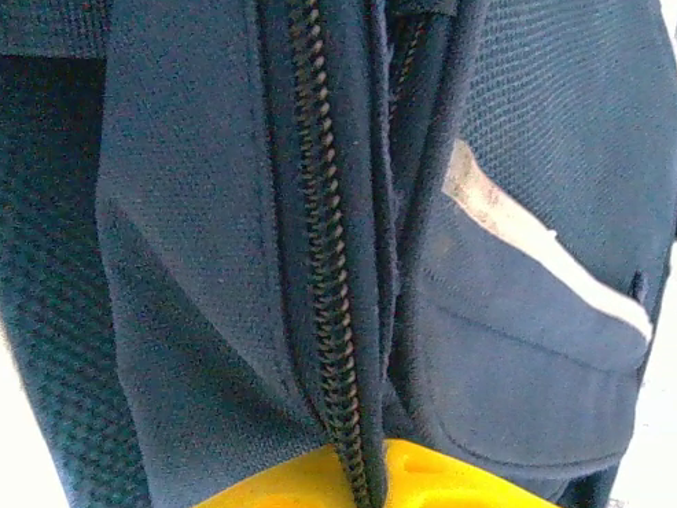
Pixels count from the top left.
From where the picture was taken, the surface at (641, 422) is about 27.4 inches away.
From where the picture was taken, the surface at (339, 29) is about 2.4 inches away.
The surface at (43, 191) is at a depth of 5.6 inches.
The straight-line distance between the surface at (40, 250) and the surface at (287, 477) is 4.2 inches.
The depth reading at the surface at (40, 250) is 5.7 inches.
